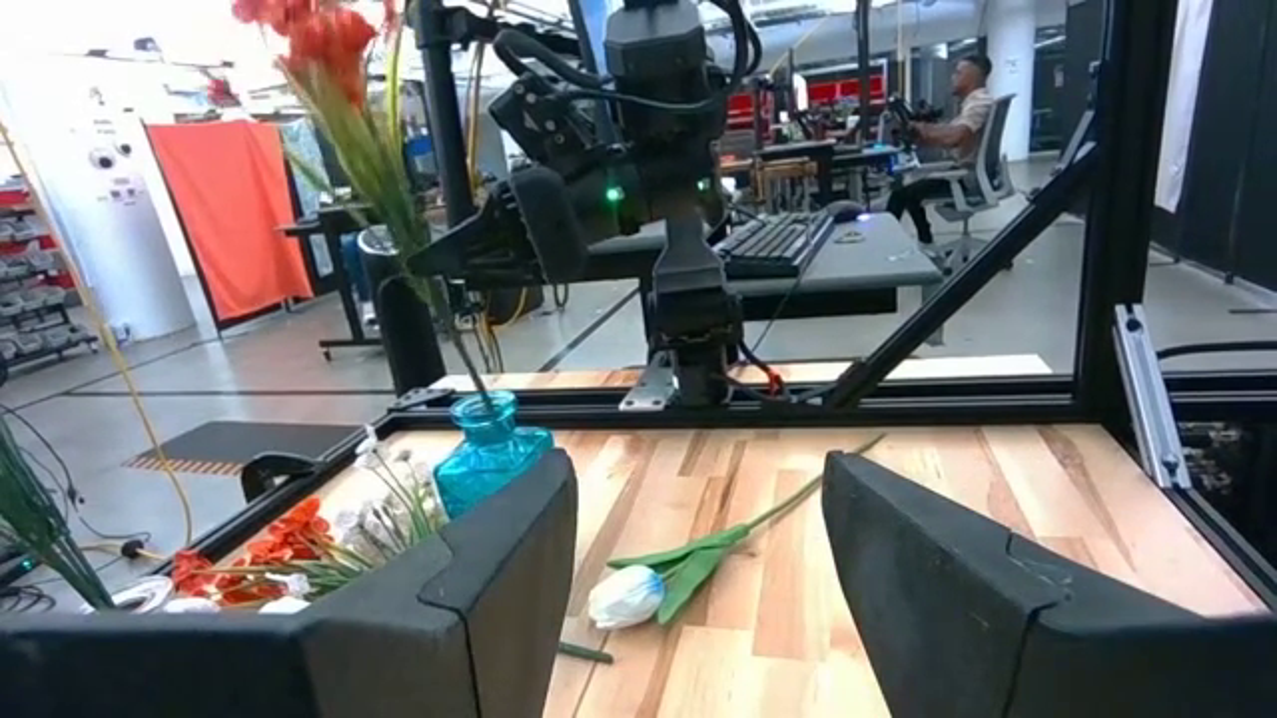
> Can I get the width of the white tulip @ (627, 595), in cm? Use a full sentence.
The physical width of the white tulip @ (627, 595) comes out to 3.3 cm.
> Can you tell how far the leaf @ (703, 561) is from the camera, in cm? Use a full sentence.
In this image, the depth of the leaf @ (703, 561) is roughly 44.2 cm.
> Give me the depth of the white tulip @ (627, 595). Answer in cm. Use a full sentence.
The white tulip @ (627, 595) sits 39.2 cm from the camera.
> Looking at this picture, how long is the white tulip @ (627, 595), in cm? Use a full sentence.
Physically, the white tulip @ (627, 595) is about 4.7 cm in length.
